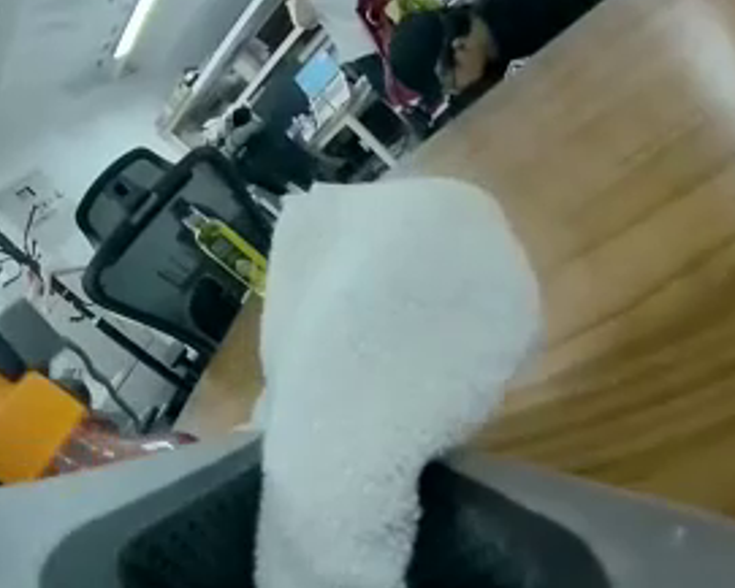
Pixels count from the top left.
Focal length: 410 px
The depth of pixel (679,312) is 15 centimeters.
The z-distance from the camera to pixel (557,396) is 17 centimeters.
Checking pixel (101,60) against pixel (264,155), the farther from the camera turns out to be pixel (101,60).
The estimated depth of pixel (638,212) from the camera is 20 centimeters.
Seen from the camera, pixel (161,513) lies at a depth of 6 centimeters.
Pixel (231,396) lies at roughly 46 centimeters from the camera.
